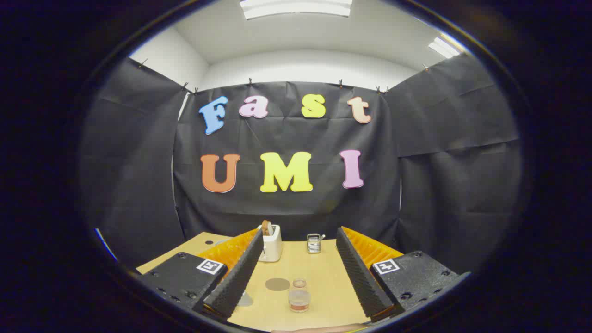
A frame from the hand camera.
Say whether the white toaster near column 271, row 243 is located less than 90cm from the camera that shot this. yes
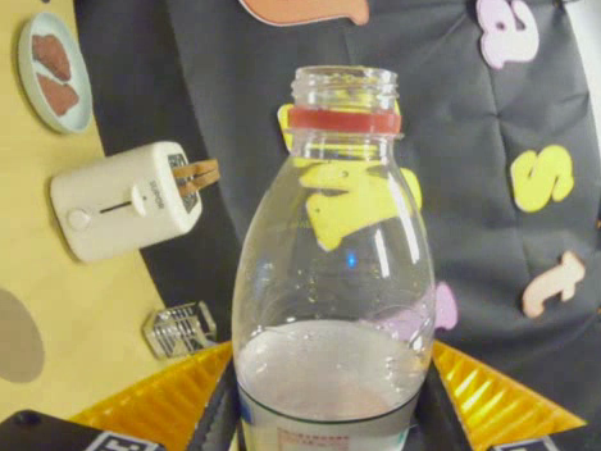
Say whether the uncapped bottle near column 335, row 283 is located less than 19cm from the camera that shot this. yes
